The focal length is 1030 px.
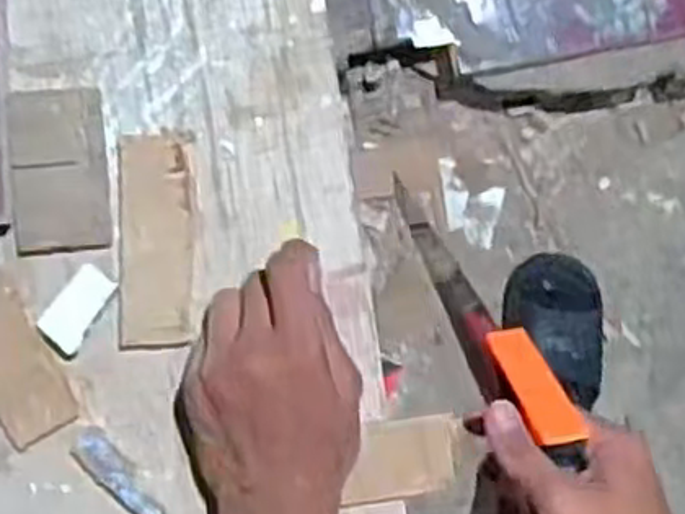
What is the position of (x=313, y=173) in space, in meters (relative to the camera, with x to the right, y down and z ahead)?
(-0.016, -0.045, 0.551)

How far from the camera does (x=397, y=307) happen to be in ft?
4.12

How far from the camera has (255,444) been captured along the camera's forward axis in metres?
0.49

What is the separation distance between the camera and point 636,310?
4.195 feet

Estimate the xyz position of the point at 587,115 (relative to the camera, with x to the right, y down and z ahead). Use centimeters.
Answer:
(29.2, -17.0, 124.7)

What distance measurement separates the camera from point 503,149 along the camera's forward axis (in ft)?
4.11

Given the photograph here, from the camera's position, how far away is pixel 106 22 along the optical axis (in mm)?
540

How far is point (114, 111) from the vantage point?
54.0 cm

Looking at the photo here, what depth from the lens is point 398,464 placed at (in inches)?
21.94

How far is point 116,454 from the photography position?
547 millimetres

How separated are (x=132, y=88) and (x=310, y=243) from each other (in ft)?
0.41

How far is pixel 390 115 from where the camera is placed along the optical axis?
4.040ft

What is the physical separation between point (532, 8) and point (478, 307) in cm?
35.7

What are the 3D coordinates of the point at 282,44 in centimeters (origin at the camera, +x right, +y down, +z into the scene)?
(-3.2, -11.3, 54.5)

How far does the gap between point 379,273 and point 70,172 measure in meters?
0.75

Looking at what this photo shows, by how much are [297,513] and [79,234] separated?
0.607ft

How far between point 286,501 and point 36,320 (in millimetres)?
167
